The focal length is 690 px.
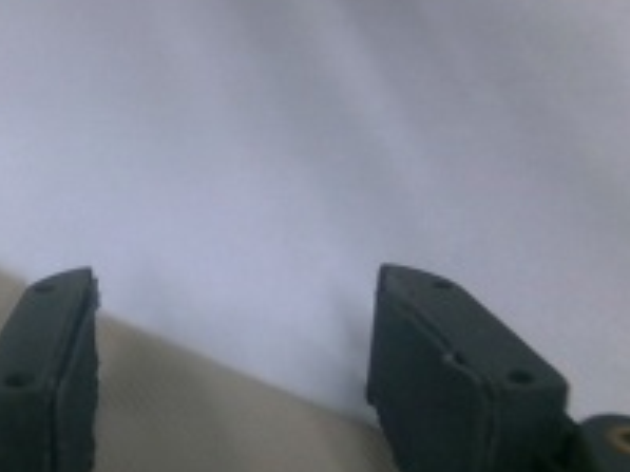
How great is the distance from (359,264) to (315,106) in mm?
39

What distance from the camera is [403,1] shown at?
164 millimetres

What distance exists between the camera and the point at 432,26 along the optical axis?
160 mm

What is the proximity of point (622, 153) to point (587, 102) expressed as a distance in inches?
0.53

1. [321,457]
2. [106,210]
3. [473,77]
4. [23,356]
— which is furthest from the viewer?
[473,77]

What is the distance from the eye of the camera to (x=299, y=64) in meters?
0.150

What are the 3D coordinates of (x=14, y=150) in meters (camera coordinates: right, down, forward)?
(-0.059, -0.017, 0.129)

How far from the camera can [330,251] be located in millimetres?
124

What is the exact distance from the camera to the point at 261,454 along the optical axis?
0.313ft

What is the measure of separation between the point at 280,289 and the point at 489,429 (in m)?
0.050

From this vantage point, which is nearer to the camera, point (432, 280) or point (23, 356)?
point (23, 356)

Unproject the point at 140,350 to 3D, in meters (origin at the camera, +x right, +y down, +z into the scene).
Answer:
(-0.028, 0.018, 0.106)

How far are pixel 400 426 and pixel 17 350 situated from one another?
0.050 metres

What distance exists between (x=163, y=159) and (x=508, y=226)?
65 millimetres

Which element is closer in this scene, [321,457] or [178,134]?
[321,457]

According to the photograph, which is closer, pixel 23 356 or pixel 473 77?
pixel 23 356

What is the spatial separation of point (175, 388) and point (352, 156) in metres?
0.060

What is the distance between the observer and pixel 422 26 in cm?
16.0

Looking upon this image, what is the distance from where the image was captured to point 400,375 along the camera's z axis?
93mm

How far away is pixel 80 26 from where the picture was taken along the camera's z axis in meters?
0.149

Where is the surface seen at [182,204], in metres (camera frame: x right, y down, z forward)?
(-0.025, -0.006, 0.127)

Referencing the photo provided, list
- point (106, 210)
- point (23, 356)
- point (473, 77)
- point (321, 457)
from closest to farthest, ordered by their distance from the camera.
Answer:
point (23, 356)
point (321, 457)
point (106, 210)
point (473, 77)

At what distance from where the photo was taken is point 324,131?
0.140m
